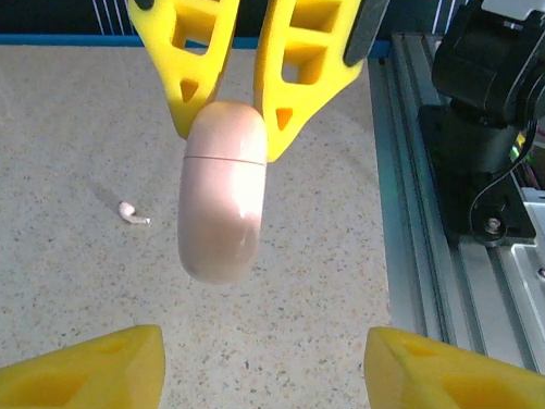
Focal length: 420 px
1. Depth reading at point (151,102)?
0.524 m.
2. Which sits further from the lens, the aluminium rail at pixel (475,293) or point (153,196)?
Point (153,196).
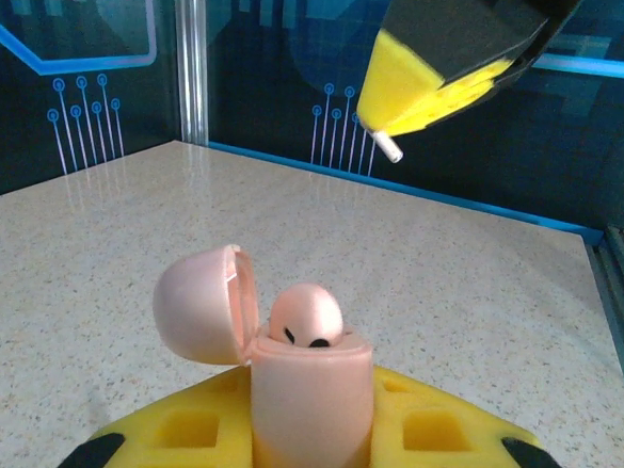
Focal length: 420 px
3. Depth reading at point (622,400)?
0.311 m.
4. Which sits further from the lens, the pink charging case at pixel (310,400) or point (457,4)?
Point (457,4).
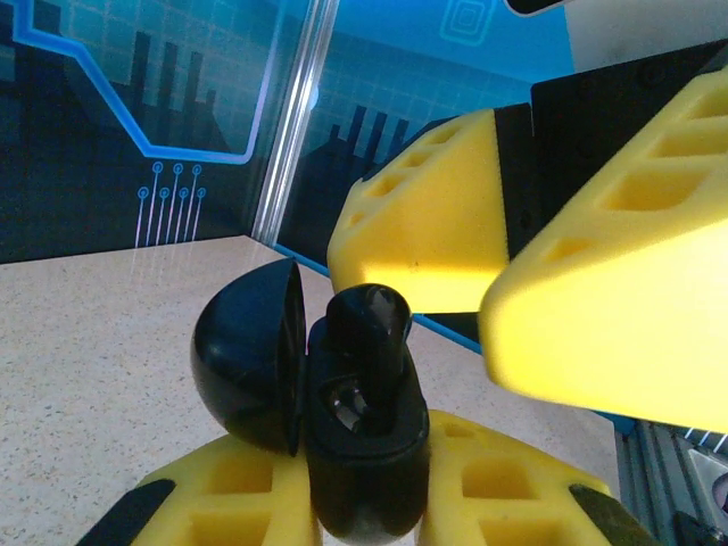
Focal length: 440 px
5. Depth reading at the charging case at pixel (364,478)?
0.063 m.
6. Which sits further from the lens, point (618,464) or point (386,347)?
Point (618,464).
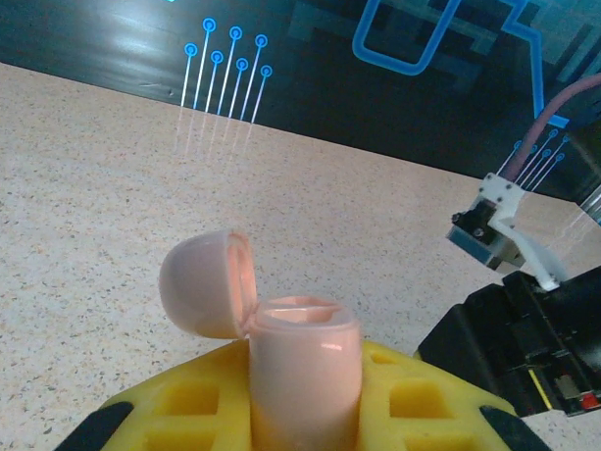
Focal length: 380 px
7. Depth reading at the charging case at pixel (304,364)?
0.058 m.
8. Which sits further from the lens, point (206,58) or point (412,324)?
Point (206,58).
